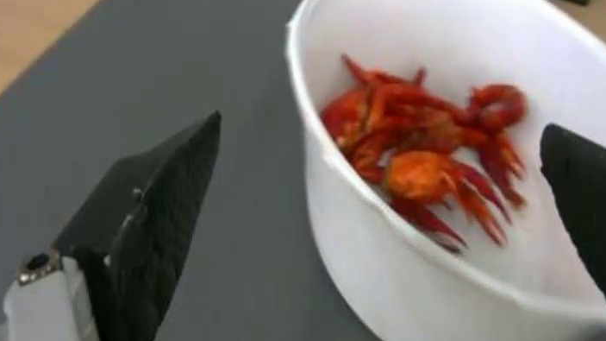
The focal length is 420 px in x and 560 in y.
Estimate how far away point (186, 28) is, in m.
0.370
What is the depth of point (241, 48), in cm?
36.9
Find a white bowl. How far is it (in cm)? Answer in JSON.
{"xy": [490, 312], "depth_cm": 18.0}
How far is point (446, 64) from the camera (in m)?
0.355
